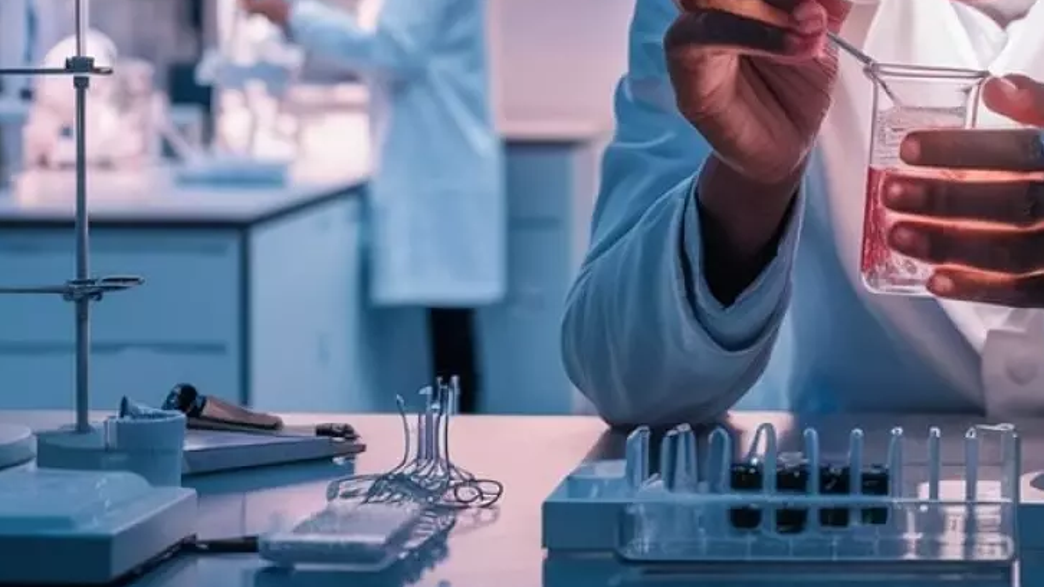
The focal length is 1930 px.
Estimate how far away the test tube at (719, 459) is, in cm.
110.5
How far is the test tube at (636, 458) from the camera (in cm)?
113.1
